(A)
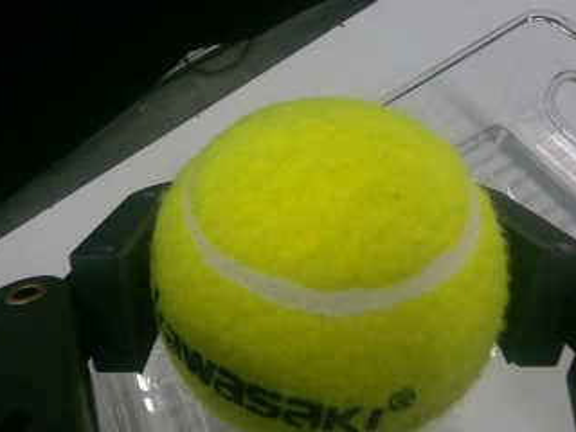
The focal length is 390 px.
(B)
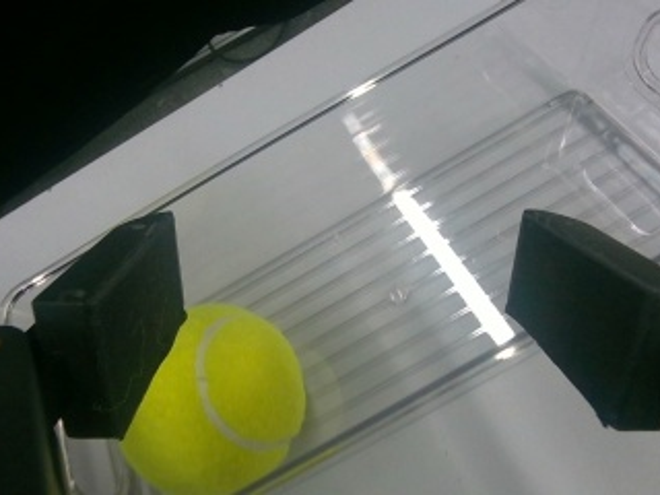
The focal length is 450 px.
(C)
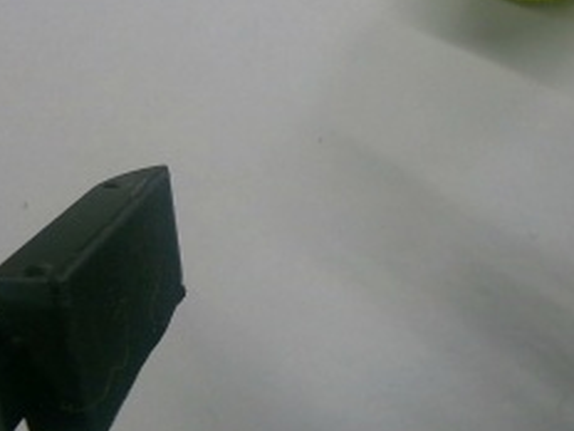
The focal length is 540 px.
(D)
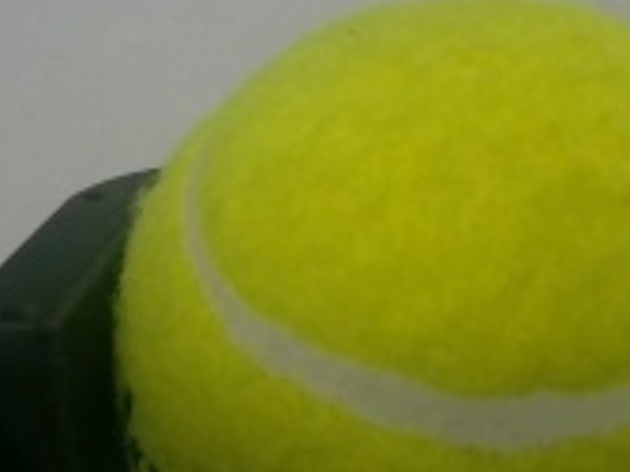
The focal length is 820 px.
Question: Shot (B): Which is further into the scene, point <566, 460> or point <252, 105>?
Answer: point <252, 105>

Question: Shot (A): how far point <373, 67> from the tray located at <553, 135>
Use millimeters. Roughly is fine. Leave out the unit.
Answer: 118

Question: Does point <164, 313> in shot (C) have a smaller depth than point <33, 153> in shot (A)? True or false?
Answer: True

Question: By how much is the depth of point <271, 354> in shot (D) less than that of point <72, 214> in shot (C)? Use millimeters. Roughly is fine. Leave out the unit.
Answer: 26

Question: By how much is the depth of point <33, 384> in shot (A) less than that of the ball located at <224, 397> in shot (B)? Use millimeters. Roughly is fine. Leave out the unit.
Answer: 86

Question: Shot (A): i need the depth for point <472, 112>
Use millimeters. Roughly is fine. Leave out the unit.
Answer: 234

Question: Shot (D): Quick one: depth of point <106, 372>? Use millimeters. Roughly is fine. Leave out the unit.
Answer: 83

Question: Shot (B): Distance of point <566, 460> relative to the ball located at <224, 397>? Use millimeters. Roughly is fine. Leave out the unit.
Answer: 124

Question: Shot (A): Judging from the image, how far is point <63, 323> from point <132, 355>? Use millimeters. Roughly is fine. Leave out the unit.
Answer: 18

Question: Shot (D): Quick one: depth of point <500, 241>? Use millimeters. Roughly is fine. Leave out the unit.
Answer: 61

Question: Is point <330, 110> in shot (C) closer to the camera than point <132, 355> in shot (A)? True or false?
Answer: False

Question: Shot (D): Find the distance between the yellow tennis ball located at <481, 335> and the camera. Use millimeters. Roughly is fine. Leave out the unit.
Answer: 58

